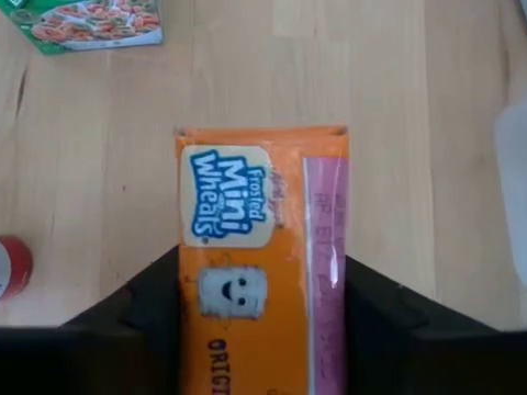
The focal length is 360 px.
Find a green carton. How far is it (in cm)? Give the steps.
Location: (67, 26)
Edges: (19, 27), (160, 27)
Span in pixels = 160 - 19 = 141 px
Physical span ≈ 7.0 cm
Distance = focal length * physical span / span in pixels = 360 * 7.0 / 141 = 17.9 cm
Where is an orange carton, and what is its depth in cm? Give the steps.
Location: (262, 176)
Edges: (180, 262), (343, 260)
Span in pixels = sqrt((343 - 180)^2 + (262 - 260)^2) = 163 px
Physical span ≈ 3.3 cm
Distance = focal length * physical span / span in pixels = 360 * 3.3 / 163 = 7.3 cm
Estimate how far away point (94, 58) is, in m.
0.207
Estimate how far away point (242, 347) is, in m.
0.071
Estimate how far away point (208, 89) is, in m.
0.207
